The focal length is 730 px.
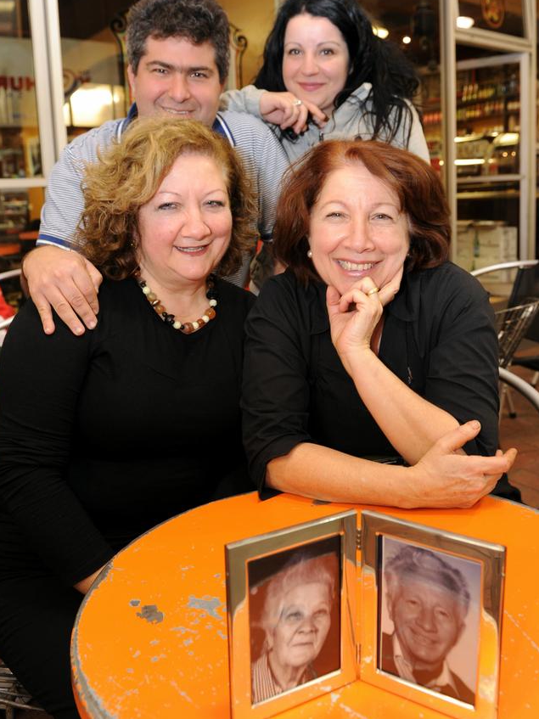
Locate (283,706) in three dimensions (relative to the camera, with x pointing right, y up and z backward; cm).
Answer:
(2, -42, -88)

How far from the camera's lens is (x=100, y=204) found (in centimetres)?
169

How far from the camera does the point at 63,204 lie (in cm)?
212

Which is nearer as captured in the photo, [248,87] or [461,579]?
[461,579]

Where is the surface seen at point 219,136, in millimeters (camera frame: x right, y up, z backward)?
(-123, 549, -1795)

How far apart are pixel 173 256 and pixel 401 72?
4.17ft

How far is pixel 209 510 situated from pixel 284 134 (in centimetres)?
146

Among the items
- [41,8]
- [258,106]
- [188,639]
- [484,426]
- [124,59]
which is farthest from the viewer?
[124,59]

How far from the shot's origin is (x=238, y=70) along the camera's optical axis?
4755mm

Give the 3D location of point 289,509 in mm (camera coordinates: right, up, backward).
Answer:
(38, -291, -1417)

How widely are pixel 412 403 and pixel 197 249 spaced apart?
24.3 inches

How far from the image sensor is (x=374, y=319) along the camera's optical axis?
1.58 m

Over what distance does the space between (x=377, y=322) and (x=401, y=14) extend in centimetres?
476

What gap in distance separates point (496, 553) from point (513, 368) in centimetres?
487

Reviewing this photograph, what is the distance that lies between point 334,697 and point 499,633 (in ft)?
0.77

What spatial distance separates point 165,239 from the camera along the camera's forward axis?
1.67 metres

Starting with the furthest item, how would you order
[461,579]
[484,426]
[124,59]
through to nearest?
[124,59] → [484,426] → [461,579]

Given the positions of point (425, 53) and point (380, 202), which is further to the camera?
point (425, 53)

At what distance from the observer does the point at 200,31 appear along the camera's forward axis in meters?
2.11

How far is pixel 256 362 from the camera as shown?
1623 mm

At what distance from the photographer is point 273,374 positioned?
1.59 meters

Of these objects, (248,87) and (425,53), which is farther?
(425,53)

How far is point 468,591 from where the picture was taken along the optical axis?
32.6 inches
